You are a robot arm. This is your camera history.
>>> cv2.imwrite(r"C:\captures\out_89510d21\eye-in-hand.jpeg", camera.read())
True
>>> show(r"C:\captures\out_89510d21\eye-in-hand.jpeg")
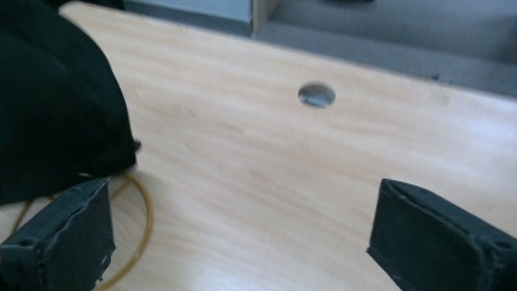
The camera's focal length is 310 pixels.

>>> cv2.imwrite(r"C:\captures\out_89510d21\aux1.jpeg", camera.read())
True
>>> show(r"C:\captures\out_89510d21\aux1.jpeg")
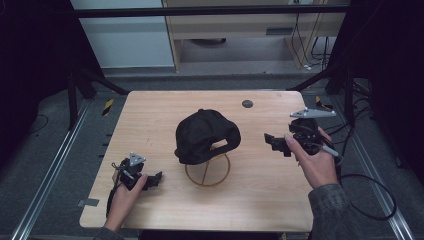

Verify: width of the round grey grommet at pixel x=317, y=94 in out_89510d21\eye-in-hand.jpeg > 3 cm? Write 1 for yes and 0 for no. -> 1
